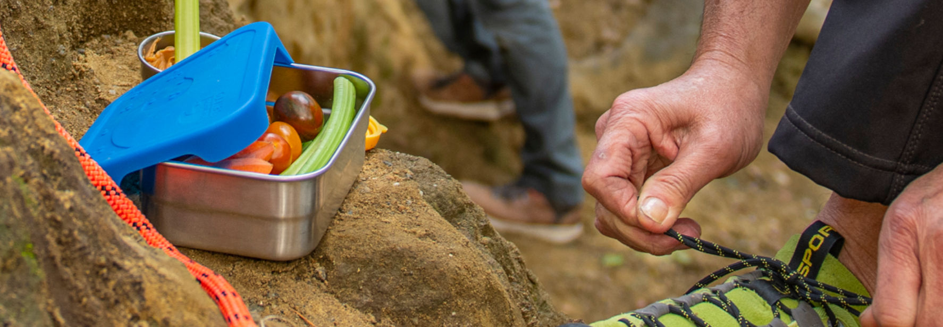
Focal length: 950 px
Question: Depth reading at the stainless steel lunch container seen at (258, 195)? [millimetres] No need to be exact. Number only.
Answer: 637

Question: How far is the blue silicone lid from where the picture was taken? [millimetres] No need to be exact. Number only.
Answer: 665

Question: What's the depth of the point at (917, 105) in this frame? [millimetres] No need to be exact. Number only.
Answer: 719

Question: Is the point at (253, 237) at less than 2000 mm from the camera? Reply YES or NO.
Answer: YES

